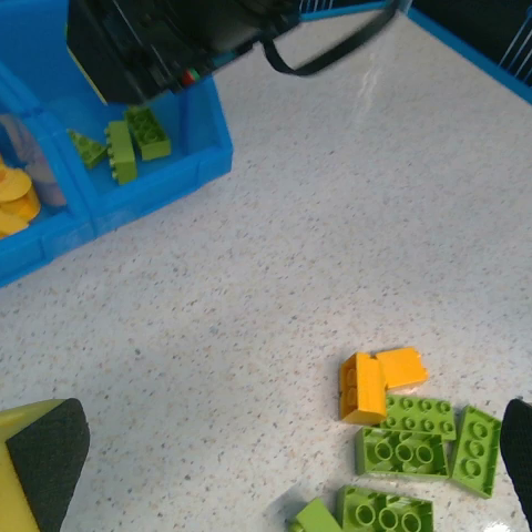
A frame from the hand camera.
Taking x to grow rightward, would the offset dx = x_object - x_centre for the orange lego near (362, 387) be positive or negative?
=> positive
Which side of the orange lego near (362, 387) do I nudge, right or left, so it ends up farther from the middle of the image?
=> left
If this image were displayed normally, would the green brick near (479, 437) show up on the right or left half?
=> right
